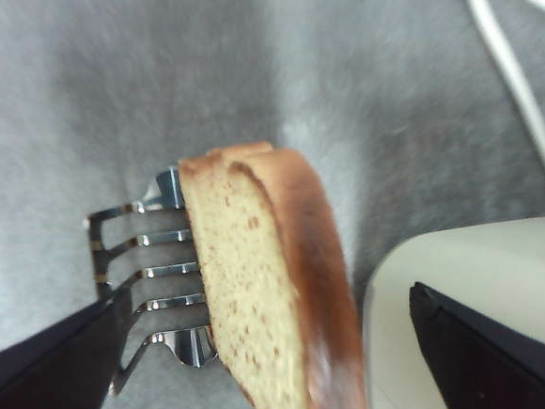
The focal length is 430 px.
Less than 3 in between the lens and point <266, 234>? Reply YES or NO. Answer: NO
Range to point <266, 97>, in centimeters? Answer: That's 25.9 cm.
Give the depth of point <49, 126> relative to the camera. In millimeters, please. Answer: The camera is 240 mm from point <49, 126>.
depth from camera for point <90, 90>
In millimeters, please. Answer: Its depth is about 243 mm.
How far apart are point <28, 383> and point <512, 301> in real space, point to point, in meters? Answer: About 0.156 m, straight-line.
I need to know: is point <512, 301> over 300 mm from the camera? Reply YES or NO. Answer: NO
